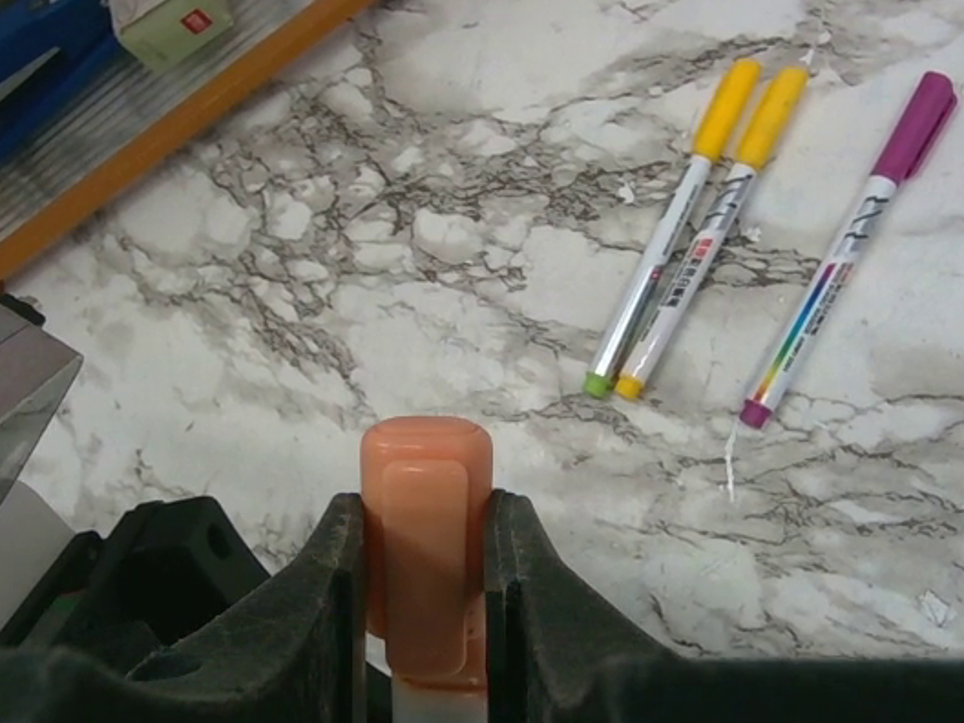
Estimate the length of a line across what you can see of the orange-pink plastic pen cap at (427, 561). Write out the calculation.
True size ≈ 5.0 cm
Edges: (427, 417), (427, 685)
Apparent size = 685 - 417 = 268 px
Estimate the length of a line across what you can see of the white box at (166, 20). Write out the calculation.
True size ≈ 6.2 cm
Edges: (114, 20), (234, 20)
Apparent size = 234 - 114 = 120 px
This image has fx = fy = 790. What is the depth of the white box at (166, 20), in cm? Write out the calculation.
Depth = focal length · true size / apparent size = 790 · 6.2 / 120 = 40.8 cm
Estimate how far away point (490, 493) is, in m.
0.14
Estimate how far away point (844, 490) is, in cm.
27.3
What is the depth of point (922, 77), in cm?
28.1
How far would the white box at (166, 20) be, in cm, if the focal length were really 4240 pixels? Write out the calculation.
Depth = focal length · true size / apparent size = 4240 · 6.2 / 120 = 219.1 cm
